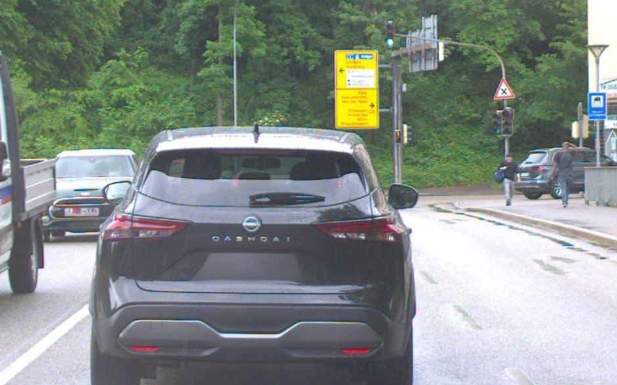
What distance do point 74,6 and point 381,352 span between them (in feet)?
194

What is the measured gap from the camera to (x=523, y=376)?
14.7 m

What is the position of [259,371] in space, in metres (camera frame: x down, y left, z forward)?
(0.94, 0.26, 11.98)

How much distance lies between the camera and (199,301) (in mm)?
11852

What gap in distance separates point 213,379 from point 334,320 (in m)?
0.73

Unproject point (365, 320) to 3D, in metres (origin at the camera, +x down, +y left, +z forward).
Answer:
(0.67, -0.30, 11.79)

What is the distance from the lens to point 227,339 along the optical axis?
11.8m

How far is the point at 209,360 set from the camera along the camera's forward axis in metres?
11.8

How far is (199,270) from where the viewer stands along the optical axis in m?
11.9

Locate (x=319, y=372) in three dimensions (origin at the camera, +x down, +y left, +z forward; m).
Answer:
(0.93, -0.06, 11.76)

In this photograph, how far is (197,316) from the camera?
1181 centimetres

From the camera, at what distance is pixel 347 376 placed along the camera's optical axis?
12.6 m

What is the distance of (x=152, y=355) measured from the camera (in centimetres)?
1188

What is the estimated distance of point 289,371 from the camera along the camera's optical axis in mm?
11871
